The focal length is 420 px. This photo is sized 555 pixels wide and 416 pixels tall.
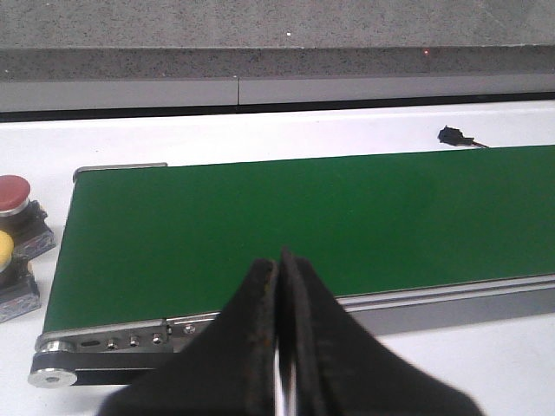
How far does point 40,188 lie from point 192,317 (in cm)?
26.2

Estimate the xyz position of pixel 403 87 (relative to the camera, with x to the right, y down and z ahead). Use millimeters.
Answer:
(172, -140, 587)

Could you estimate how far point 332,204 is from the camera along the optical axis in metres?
0.370

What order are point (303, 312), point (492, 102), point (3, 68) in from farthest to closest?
1. point (492, 102)
2. point (3, 68)
3. point (303, 312)

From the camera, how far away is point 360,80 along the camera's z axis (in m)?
0.563

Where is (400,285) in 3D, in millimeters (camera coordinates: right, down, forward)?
(91, 72, 319)

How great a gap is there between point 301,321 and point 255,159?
1.397ft

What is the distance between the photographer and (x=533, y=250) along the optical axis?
349mm

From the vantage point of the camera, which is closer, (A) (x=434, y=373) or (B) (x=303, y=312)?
(B) (x=303, y=312)

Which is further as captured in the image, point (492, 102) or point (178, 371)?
point (492, 102)

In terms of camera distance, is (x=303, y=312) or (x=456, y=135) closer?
(x=303, y=312)

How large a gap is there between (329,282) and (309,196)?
8.7cm

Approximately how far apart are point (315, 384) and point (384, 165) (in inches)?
14.19

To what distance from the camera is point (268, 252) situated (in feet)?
1.084

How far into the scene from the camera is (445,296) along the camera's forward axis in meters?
0.327

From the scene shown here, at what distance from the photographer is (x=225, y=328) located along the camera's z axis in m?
0.080

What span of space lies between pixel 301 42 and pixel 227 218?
0.265 meters

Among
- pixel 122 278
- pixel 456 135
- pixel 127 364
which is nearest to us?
pixel 127 364

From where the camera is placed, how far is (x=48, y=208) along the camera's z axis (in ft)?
1.411

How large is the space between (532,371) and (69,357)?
1.146 ft

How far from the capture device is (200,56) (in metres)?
0.493

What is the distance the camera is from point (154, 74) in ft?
1.644

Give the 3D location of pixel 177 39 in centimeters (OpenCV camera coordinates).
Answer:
(-11.7, -17.3, 49.5)
